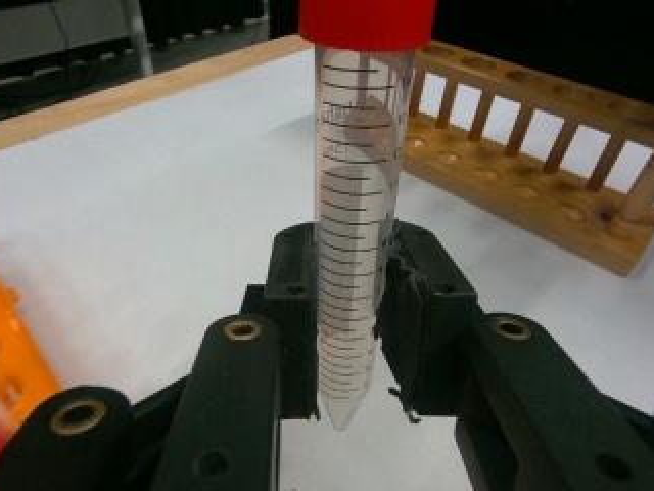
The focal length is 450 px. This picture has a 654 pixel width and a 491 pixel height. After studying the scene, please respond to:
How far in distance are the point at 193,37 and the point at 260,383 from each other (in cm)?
255.1

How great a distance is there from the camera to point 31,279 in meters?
0.243

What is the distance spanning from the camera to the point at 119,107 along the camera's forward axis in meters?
0.440

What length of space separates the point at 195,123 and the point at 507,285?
0.282 metres

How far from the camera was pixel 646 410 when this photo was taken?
208mm

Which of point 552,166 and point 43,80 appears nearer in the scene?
point 552,166

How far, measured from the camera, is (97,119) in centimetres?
38.0

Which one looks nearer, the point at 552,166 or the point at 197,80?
the point at 552,166

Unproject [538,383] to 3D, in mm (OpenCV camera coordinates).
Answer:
(28, 19, 61)

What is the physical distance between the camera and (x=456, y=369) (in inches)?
3.11

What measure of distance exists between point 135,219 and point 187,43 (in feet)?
7.430

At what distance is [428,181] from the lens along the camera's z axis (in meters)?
0.335

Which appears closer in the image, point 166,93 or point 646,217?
point 646,217

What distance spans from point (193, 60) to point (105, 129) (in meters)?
1.926

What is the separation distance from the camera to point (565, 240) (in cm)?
28.5

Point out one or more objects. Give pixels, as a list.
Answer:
- red cap (366,21)

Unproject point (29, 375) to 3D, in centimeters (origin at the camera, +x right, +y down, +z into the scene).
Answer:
(-10.5, 4.6, 15.1)

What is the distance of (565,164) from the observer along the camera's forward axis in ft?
1.180
